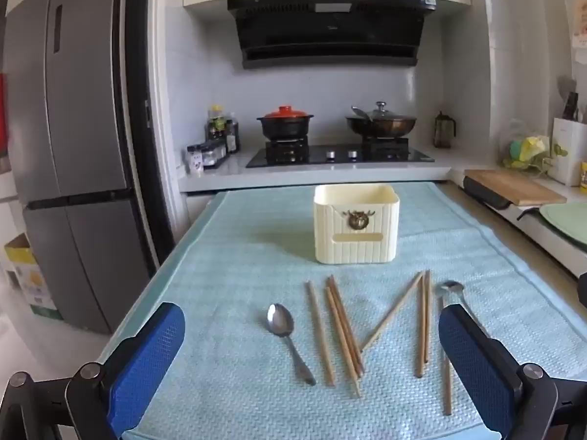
the cream utensil holder near (355,217) how wide
Measure in centimetres. Answer in a sentence.
Answer: That'd be about 15.9 cm.
need distance the steel spoon near (279,316) to the cream utensil holder near (355,217)
Measure in centimetres. Tell me briefly.
Answer: Straight line: 23.0 cm.
Need the farther of the cream utensil holder near (355,217) and the steel spoon near (279,316) from the camera. Tell me briefly.
Answer: Farther: the cream utensil holder
So how far away from us is the black pot near (279,129) in this picture (centimetres)? Tell me briefly.
Answer: Roughly 124.2 cm.
